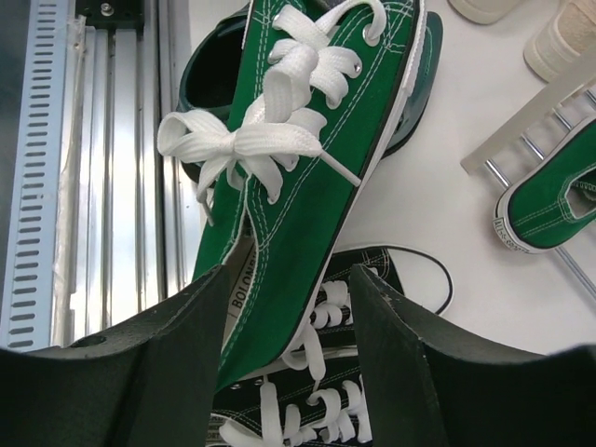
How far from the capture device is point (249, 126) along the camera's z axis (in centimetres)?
12.8

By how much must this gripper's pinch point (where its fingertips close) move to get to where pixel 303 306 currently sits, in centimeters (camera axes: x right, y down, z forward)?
(0.7, 2.3, 4.7)

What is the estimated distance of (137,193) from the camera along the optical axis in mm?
351

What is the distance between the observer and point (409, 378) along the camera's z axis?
74 millimetres

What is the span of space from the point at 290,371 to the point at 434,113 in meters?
0.325

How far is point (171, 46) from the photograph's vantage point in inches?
16.06

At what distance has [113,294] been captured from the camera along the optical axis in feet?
1.051

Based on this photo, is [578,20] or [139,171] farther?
[578,20]

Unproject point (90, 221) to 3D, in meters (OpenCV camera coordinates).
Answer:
(-0.192, -0.005, 0.336)

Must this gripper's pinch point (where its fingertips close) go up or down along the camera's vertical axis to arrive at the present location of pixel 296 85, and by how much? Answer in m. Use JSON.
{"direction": "up", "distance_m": 0.068}

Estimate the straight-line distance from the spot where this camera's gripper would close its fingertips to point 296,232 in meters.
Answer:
0.031

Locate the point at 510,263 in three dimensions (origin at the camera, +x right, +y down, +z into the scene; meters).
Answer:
(0.219, 0.038, 0.373)

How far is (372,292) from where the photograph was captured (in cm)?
11.4

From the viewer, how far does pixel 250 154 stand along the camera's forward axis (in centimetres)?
12.8

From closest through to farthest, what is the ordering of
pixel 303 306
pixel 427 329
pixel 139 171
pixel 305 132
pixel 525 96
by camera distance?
pixel 427 329, pixel 305 132, pixel 303 306, pixel 139 171, pixel 525 96

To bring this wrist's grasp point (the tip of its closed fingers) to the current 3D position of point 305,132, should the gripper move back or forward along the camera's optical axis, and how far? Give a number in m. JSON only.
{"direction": "back", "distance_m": 0.032}

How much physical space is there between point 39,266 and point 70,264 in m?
0.025

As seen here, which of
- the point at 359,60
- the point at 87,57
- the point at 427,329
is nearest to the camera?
the point at 427,329

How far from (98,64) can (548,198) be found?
0.456 m

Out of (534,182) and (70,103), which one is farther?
(70,103)

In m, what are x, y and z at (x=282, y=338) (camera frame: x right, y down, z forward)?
(-0.008, 0.060, 0.195)

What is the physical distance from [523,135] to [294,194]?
367 millimetres

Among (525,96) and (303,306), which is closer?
(303,306)

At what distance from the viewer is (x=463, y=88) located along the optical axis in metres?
0.434

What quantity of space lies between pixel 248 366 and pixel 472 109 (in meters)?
0.393

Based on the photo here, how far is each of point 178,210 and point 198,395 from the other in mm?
274

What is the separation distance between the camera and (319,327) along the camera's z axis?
257mm
